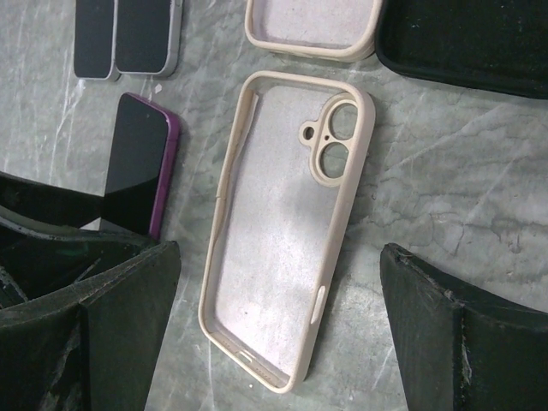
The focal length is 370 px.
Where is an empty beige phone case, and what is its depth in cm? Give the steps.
Location: (288, 223)
Edges: (242, 367), (315, 77)
Span in pixels = √((315 - 242)² + (367 - 77)²) = 299 px
True span ≈ 15.2 cm
Distance = focal length × true span / span in pixels = 370 × 15.2 / 299 = 18.8 cm
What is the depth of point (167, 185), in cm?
25.0
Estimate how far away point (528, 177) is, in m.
0.126
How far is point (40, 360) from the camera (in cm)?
6.8
